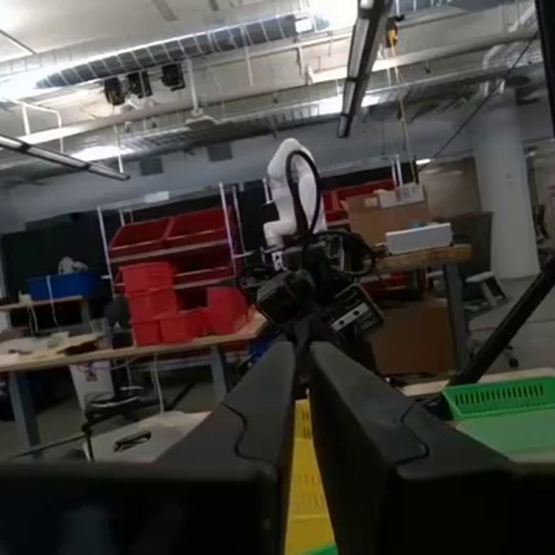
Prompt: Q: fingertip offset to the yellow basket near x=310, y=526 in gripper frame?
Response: 30 mm to the right, 299 mm down and 245 mm forward to get there.

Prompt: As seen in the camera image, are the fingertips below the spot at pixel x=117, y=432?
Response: No.

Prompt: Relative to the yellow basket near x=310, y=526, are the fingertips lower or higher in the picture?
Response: The fingertips are higher in the picture.

